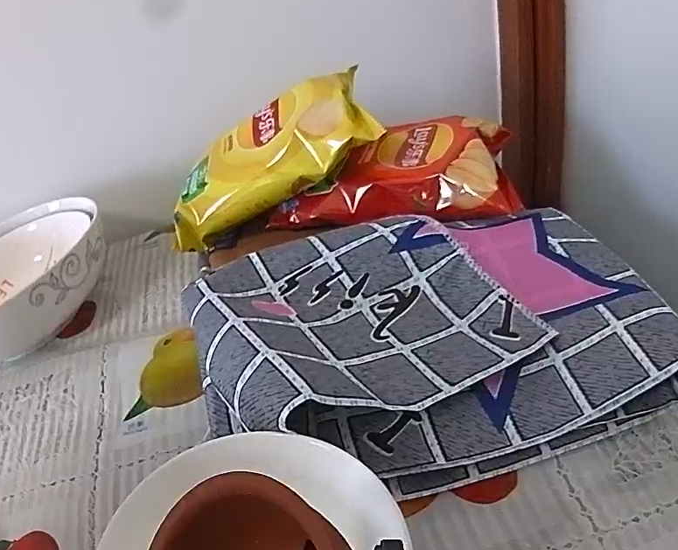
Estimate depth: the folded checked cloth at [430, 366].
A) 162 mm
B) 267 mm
B
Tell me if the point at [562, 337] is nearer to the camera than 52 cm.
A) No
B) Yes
B
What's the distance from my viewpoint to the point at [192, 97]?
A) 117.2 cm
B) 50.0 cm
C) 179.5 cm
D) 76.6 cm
B
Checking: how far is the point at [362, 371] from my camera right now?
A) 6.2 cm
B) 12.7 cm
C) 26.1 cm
C
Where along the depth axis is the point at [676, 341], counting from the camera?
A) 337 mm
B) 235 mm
B
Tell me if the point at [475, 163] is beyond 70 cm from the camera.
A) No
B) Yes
A
